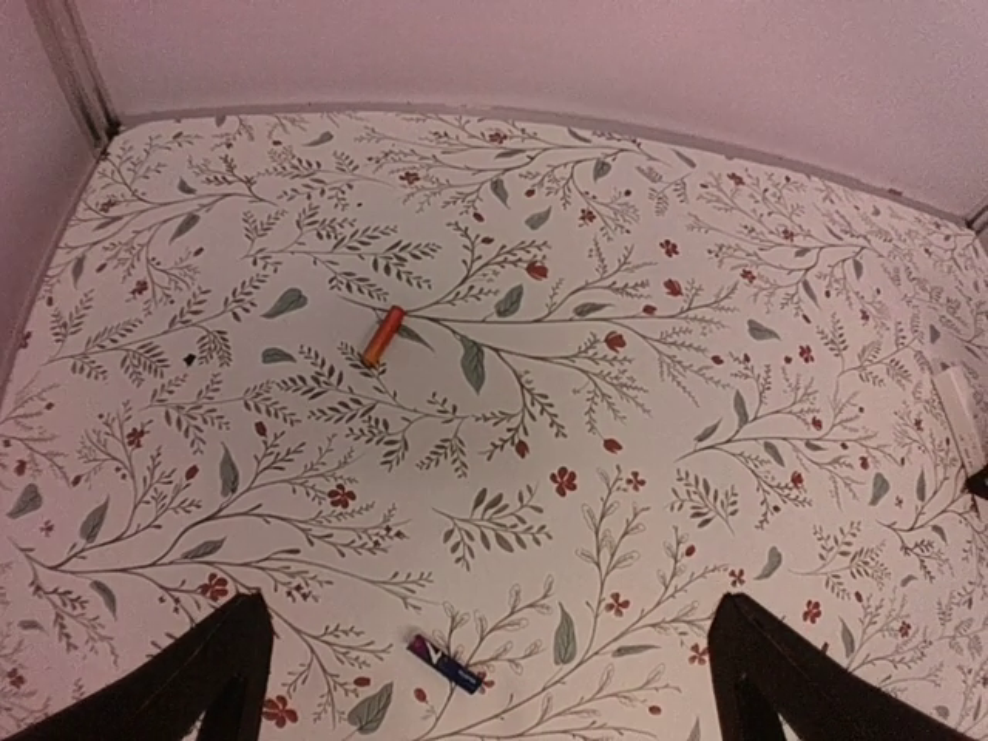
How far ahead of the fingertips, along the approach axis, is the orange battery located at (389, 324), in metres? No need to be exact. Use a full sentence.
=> Counting only the direction the gripper points, the orange battery located at (389, 324) is ahead of the jaw tips by 0.24m.
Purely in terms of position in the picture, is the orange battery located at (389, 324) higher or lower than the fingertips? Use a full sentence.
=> In the picture, the orange battery located at (389, 324) appears higher than the fingertips.
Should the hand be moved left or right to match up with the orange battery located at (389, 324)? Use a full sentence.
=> The side of the gripper that the orange battery located at (389, 324) is on is the left.
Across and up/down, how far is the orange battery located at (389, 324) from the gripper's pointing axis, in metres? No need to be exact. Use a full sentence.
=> In gripper coordinates, pointing the fingers straight at the orange battery located at (389, 324) calls for a shift of 0.06m to the left and 0.03m down.
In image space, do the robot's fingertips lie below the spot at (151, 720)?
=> No.
